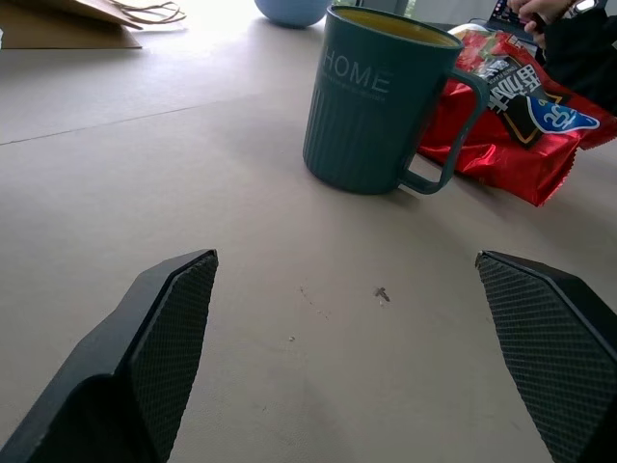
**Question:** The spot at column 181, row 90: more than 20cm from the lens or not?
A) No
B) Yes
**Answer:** B

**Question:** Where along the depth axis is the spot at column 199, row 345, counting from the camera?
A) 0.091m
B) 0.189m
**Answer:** A

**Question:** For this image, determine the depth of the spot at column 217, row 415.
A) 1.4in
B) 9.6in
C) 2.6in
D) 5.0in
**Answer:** D

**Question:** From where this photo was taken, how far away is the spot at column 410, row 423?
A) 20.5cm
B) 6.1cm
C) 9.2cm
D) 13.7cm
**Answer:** D

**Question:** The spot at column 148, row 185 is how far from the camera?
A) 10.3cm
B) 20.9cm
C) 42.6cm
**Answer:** B

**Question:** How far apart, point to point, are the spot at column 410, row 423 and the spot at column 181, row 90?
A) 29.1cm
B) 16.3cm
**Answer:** A

